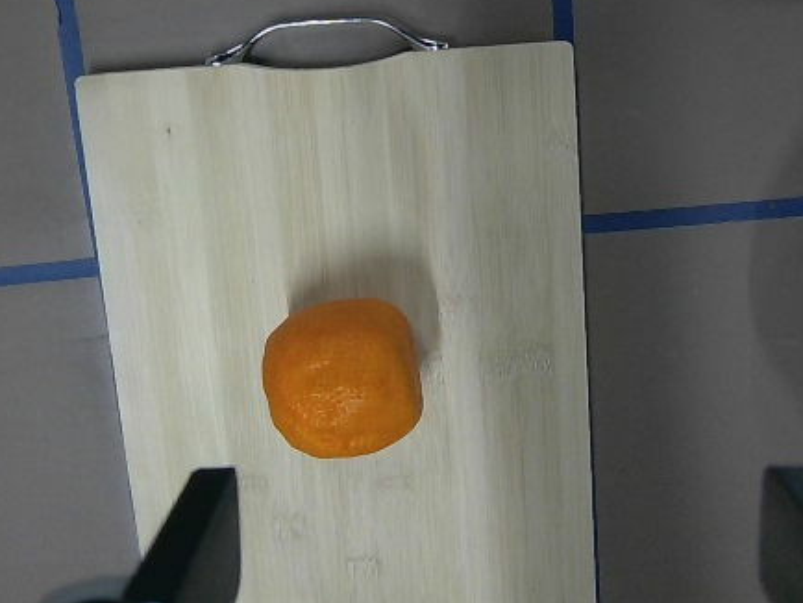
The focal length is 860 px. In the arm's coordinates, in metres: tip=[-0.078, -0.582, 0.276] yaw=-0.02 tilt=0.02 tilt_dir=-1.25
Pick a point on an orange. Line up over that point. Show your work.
Orange: pixel (343, 376)
Spot straight below the gripper: (451, 224)
Offset right in the image ≈ -0.049 m
Offset up in the image ≈ -0.053 m
Image right, in the arm's axes = (cos(yaw), sin(yaw)) = (cos(-0.02), sin(-0.02)) = (1.000, -0.020)
Image up, in the arm's axes = (-sin(yaw), cos(yaw)) = (0.020, 1.000)
Move = offset right * image right + offset up * image up = -0.049 * (1.000, -0.020) + (-0.053) * (0.020, 1.000) = (-0.050, -0.052) m
New position = tip + move = (-0.078, -0.582) + (-0.050, -0.052) = (-0.128, -0.634) m
Length of the move = sqrt((-0.050)^2 + (-0.052)^2) = 0.072 m
Already lined up (within 0.02 m)? 0.072 >= 0.02, so no
